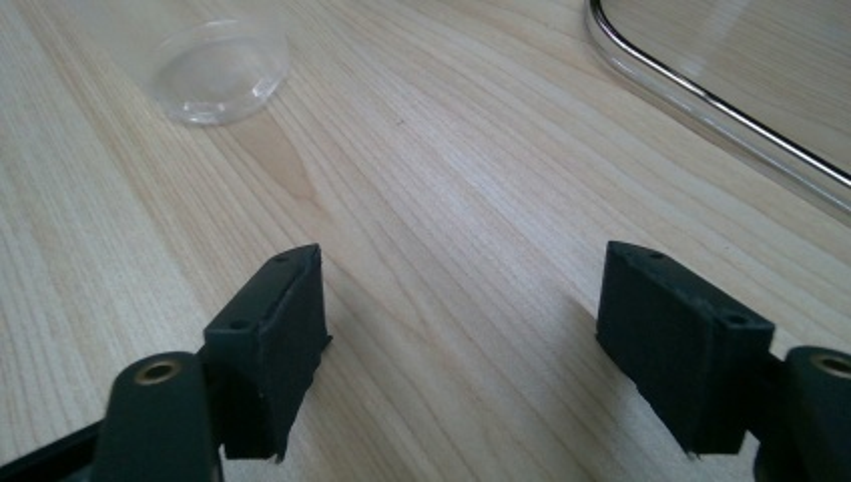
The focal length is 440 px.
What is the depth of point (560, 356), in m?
0.10
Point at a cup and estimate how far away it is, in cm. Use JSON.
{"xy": [199, 49], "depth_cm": 16.0}
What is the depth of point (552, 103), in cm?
14.4
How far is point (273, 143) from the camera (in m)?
0.14
